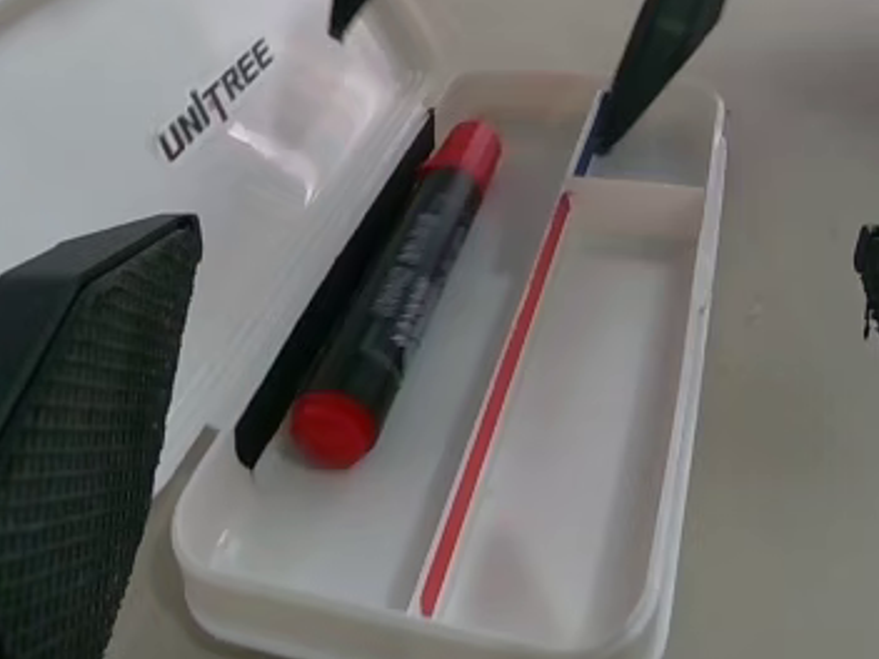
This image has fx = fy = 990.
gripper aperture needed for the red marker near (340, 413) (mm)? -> 18
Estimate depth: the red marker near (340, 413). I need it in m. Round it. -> 0.21
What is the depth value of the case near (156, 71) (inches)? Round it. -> 9
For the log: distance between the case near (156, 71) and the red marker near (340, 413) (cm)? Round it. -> 9
